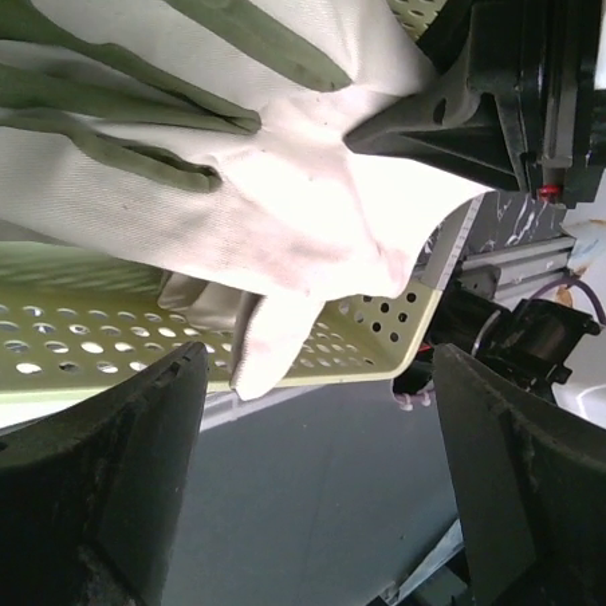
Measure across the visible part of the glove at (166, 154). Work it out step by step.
True size ≈ 13.5 cm
Edge pixels: (28, 239), (394, 16)
Size in pixels = √((394 - 28)² + (239 - 16)²) = 429 px
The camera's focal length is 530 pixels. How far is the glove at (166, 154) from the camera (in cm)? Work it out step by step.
Depth = focal length · true size / size in pixels = 530 · 13.5 / 429 = 16.7 cm
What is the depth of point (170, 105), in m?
0.176
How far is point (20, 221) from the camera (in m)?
0.160
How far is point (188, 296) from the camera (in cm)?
27.2
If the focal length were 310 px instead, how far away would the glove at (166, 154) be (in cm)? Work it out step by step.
Depth = focal length · true size / size in pixels = 310 · 13.5 / 429 = 9.8 cm
